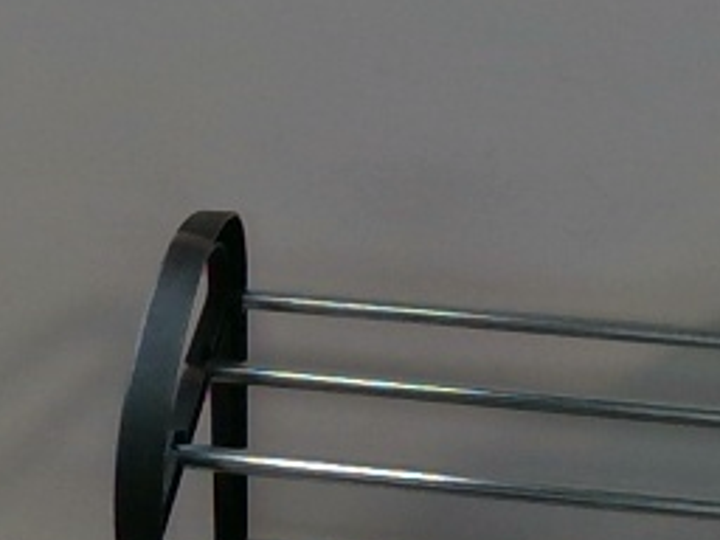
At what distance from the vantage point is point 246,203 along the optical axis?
0.52 metres

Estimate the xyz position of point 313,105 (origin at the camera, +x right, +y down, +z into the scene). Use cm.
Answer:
(-2.1, -7.1, 50.0)

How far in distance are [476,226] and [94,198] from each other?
0.18 m

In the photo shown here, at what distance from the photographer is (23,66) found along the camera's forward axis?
1.647 ft

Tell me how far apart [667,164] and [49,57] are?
274mm

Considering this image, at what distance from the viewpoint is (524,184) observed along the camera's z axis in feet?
1.67

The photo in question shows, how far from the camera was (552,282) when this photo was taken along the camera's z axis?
20.72 inches

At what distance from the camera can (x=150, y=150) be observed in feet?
1.69

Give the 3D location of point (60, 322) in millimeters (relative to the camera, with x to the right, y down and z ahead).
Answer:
(-152, 27, 561)

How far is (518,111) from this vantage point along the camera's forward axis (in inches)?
19.44

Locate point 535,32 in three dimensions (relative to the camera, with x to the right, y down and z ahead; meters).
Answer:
(0.072, -0.097, 0.476)

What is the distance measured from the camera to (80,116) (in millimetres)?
510

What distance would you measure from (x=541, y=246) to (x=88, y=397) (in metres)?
0.24

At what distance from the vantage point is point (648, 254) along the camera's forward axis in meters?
0.52

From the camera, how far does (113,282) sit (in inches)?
21.54
